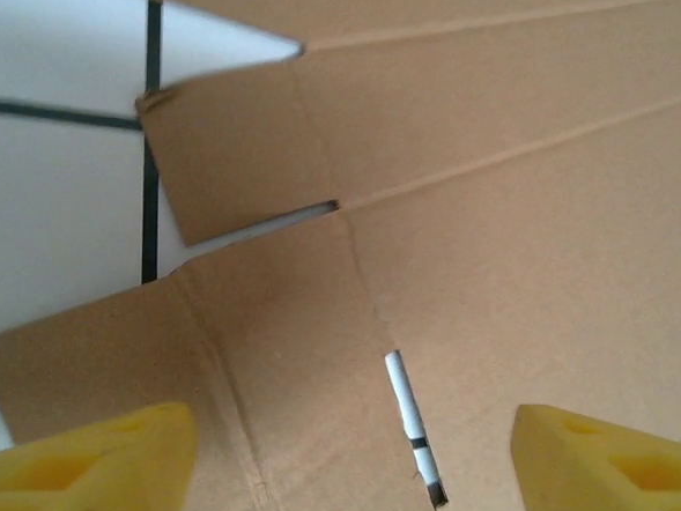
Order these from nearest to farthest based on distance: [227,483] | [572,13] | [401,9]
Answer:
[227,483]
[401,9]
[572,13]

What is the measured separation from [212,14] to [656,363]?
247mm

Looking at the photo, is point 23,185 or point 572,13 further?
point 572,13

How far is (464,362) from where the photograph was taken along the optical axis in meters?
0.17

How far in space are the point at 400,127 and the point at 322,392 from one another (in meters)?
0.09

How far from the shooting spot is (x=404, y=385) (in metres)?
0.16

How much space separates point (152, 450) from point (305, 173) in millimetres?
92

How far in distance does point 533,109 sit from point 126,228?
0.532ft

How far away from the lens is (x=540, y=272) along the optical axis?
0.19 metres

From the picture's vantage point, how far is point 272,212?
0.14 m

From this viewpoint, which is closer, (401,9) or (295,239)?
(295,239)

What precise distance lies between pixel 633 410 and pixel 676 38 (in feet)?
0.64

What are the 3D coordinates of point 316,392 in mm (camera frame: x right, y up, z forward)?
(-8, -43, 142)

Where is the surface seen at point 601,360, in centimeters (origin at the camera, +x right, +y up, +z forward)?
(11.8, -4.7, 20.4)

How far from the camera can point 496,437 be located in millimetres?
175

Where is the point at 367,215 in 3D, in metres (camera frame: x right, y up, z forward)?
(0.009, 0.013, 0.152)

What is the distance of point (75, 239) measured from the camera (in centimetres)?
11.6

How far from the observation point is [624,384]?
21.1cm

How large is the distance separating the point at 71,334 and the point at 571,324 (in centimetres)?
18.6

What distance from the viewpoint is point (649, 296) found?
8.71 inches

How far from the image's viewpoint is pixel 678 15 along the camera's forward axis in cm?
23.8

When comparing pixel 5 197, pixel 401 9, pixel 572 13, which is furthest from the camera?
pixel 572 13

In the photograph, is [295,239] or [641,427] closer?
[295,239]
